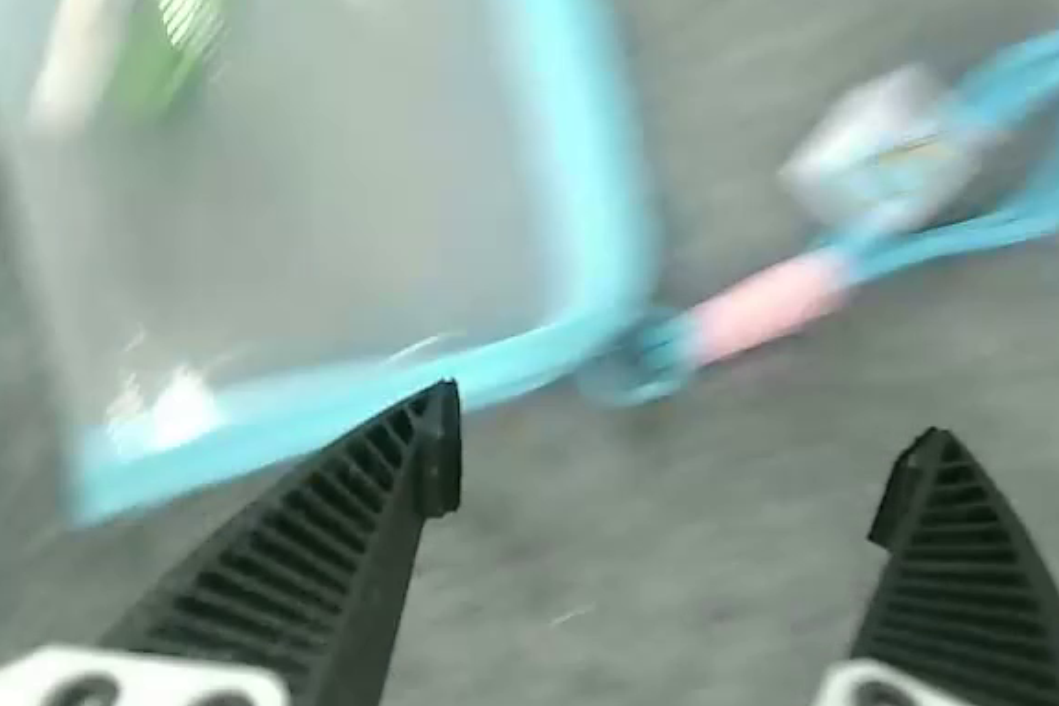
the small white tag width estimate (inches):
1.7
distance from camera to the small white tag (inches):
8.1
